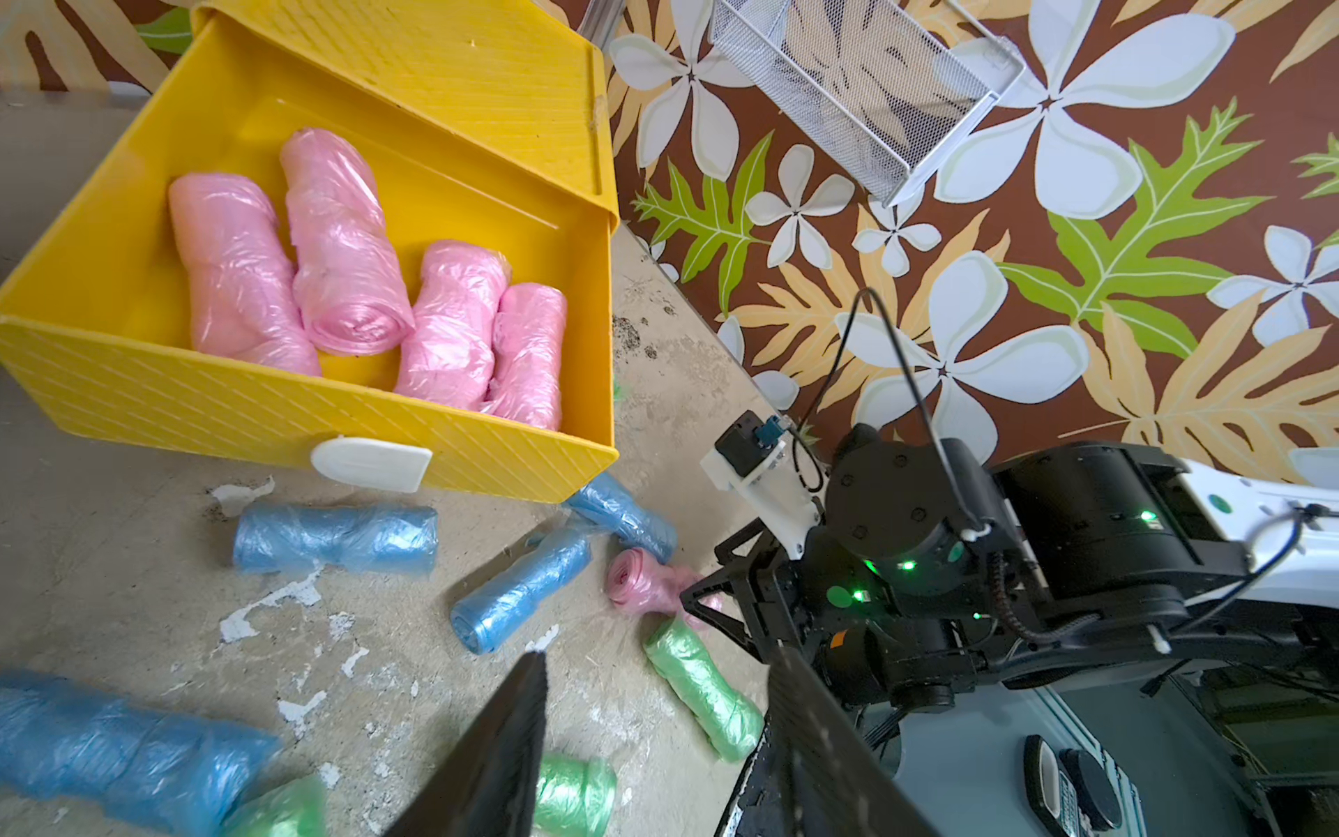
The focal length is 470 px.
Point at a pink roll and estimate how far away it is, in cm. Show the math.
Pixel: (351, 294)
Opposite edges: (303, 130), (368, 354)
Size in the image = sqrt((368 - 303)^2 + (354 - 130)^2) = 233 px
Real size: about 10.1 cm
Distance from the camera = focal length * real size / size in the image = 470 * 10.1 / 233 = 20.4 cm
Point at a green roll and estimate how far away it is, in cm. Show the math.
Pixel: (727, 713)
Opposite edges: (660, 627), (752, 750)
Size in the image = sqrt((752 - 660)^2 + (750 - 627)^2) = 154 px
Real size: about 11.6 cm
Distance from the camera = focal length * real size / size in the image = 470 * 11.6 / 154 = 35.4 cm
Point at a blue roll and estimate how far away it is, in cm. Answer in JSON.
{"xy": [290, 538], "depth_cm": 26.6}
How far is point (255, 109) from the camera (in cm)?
23.7
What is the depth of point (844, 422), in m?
0.713
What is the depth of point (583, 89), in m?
0.334
